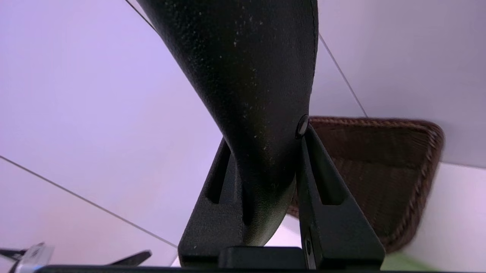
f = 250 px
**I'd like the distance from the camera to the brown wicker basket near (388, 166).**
441 mm.

